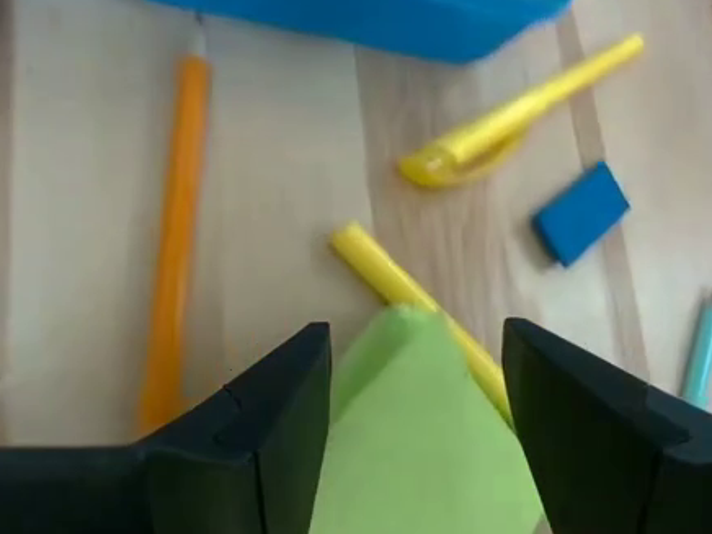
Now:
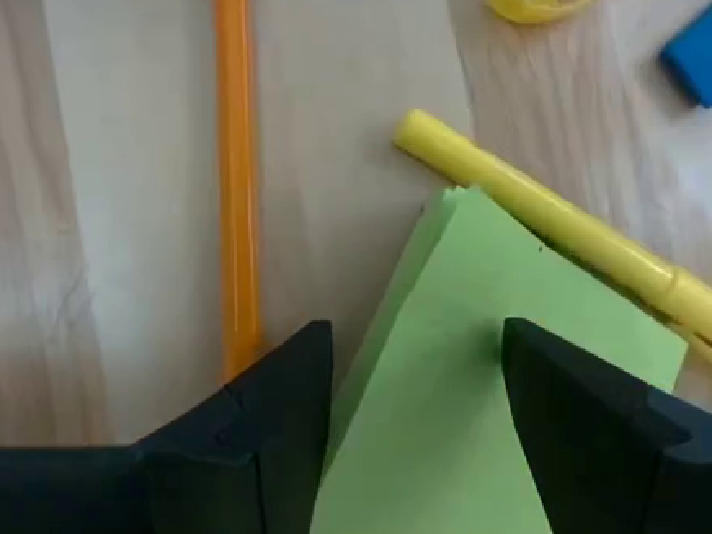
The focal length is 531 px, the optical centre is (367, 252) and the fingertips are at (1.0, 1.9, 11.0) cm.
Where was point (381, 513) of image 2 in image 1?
out of view
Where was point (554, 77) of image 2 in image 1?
[447, 229]
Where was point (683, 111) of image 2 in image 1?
[547, 266]
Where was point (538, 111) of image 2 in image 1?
[433, 254]
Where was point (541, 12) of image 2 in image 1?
[440, 178]
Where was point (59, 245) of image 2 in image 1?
out of view
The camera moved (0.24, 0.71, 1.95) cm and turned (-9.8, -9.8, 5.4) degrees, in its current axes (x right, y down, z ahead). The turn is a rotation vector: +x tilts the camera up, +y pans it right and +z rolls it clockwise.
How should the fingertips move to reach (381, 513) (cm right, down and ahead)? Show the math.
Match in image 1: out of view, so can't triangulate
Depth by eye ≈ 9.8 cm
Right of the camera = (x - centre x) × depth / focal length = (381 - 367) × 9.8 / 531 = 0.3 cm
Down from the camera = (y - centre y) × depth / focal length = (513 - 252) × 9.8 / 531 = 4.8 cm
From the fingertips = (right, down, depth) - fingertips = (0.3, 4.8, 9.8) - (1.0, 1.9, 11.0) = (-0.7, 2.9, -1.2) cm
Between the fingers? no
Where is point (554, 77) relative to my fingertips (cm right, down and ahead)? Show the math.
Match in image 1: (447, 229)
Lens distortion: small
With the camera's turn undone = (447, 229) rotated by (9.8, 9.8, -5.4) degrees = (539, 121)
Parallax in y = 121 - 77 = 44 px
Pixels from centre = 121 - 252 = -131 px
Depth = (focal length × move down - pixels from centre × move ahead) / parallax = (531 × 0.71 - (-131) × 1.95) / 44 = (377.01 - (-255.45)) / 44 = 632.46 / 44 = 14.4 cm
Right of the camera = (x - centre x) × depth / focal length = (554 - 367) × 14.4 / 531 = 5.1 cm
Down from the camera = (y - centre y) × depth / focal length = (77 - 252) × 14.4 / 531 = -4.7 cm
From the fingertips = (right, down, depth) - fingertips = (5.1, -4.7, 14.4) - (1.0, 1.9, 11.0) = (4.1, -6.6, 3.4) cm
Between the fingers? no
